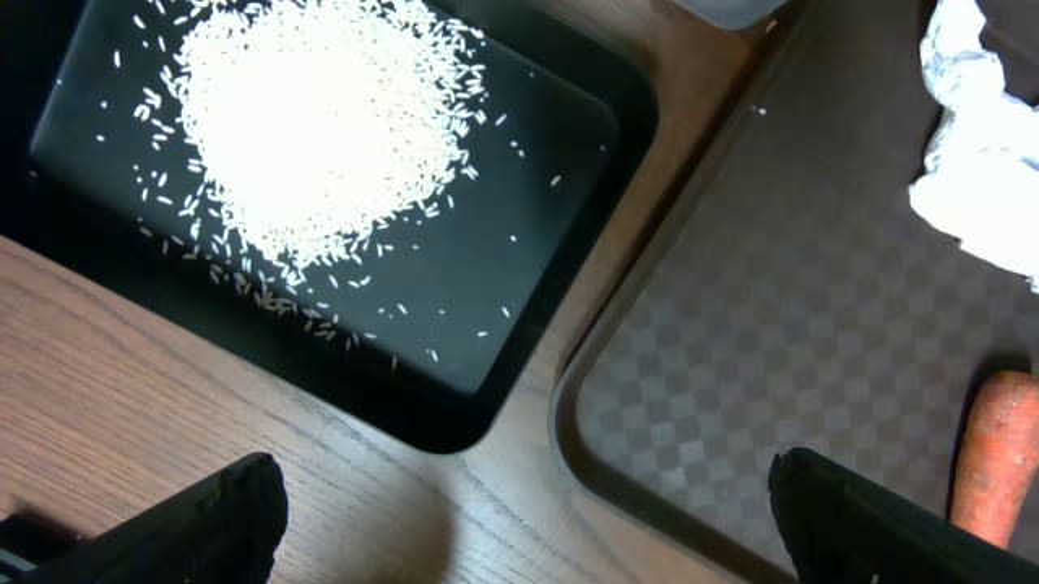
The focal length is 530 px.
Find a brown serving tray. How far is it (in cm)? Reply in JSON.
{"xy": [763, 325], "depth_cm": 26.0}
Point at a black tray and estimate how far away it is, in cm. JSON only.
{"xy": [559, 120], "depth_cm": 24.9}
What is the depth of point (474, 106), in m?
0.248
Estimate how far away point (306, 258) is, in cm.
25.9
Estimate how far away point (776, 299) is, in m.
0.258
